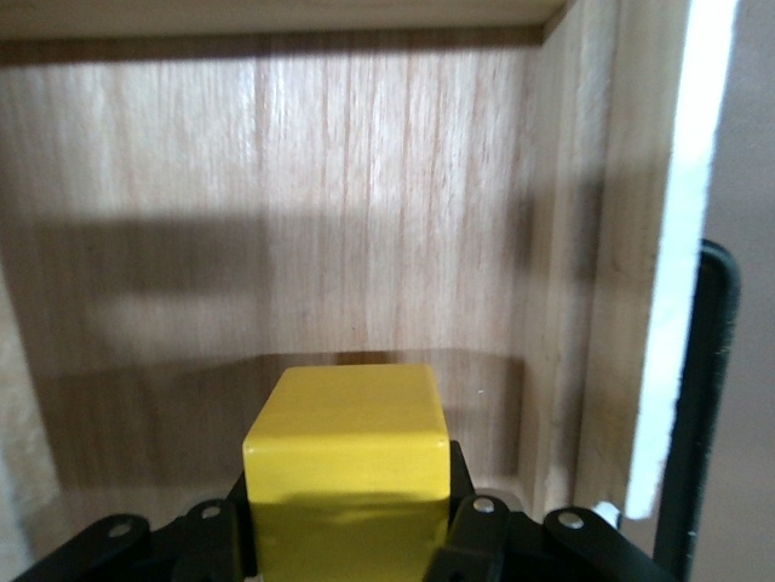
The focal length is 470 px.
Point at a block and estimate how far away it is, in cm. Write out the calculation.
Location: (345, 449)
Edges: (246, 473), (449, 473)
Apparent span = 449 - 246 = 203 px
Physical span: about 4.9 cm
Depth = focal length * physical span / apparent span = 470 * 4.9 / 203 = 11.3 cm
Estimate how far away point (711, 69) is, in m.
0.092
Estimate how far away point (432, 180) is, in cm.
16.3
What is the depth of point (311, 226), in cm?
16.7
